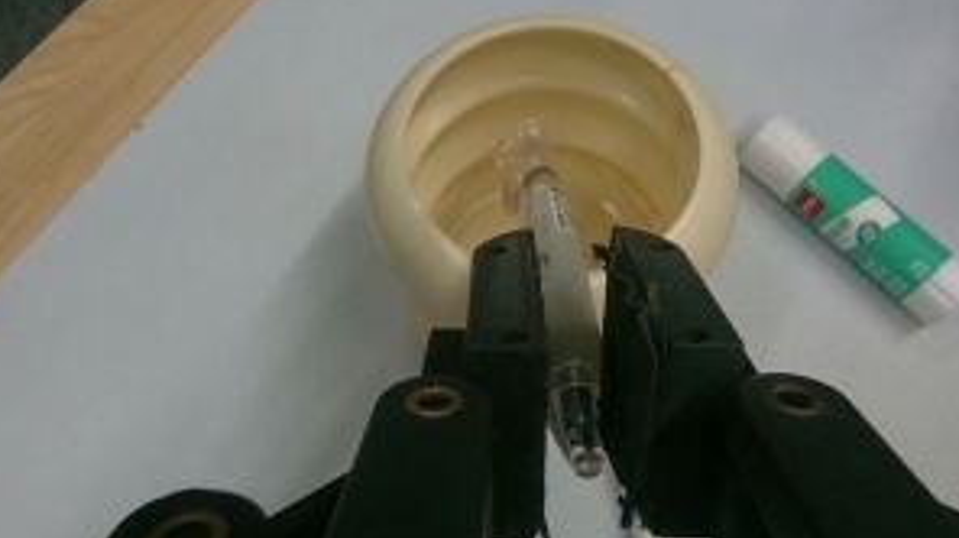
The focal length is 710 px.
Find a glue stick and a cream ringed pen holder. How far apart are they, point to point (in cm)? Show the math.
Glue stick: at (892, 251), depth ≈ 25.5 cm
Cream ringed pen holder: at (565, 72), depth ≈ 22.1 cm
Offset across the image ≈ 13.4 cm
Depth offset = 25.5 - 22.1 = 3.4 cm
Total distance = √(offset across the image² + depth offset²) = √(13.4² + 3.4²) = 13.8 cm
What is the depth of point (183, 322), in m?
0.273
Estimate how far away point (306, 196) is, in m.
0.294
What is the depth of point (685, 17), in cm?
32.7
